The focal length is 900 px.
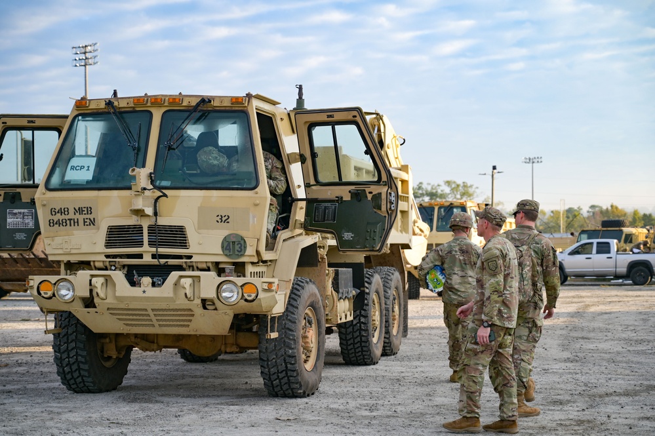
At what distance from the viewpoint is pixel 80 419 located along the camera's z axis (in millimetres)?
7672

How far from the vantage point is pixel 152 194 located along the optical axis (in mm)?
8211

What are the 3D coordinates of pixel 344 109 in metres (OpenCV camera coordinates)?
(0.20, -1.28, 10.66)

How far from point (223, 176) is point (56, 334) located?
2352 millimetres

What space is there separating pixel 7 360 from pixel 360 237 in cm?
518

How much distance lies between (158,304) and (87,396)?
1590 millimetres

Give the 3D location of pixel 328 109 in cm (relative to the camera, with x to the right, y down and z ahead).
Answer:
(2, -128, 1069)

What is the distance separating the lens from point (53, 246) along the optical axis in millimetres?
8547

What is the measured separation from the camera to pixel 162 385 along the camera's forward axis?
9992mm

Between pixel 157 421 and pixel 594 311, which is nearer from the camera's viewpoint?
pixel 157 421

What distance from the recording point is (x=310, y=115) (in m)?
10.7

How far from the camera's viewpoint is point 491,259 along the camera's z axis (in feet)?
23.0

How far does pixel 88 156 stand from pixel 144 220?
981 millimetres

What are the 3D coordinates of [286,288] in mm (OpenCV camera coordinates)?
(-392, 665, 8562)

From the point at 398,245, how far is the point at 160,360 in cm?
390

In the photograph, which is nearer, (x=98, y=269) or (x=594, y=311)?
(x=98, y=269)

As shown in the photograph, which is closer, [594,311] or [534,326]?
[534,326]

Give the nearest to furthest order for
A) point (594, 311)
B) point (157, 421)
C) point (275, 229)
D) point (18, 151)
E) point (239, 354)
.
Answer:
point (157, 421) → point (275, 229) → point (18, 151) → point (239, 354) → point (594, 311)

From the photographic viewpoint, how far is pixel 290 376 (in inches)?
339

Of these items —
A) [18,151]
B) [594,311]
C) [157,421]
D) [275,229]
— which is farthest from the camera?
[594,311]

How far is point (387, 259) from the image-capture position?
13812 mm

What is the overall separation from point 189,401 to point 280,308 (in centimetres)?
136

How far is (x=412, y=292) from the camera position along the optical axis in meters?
24.4
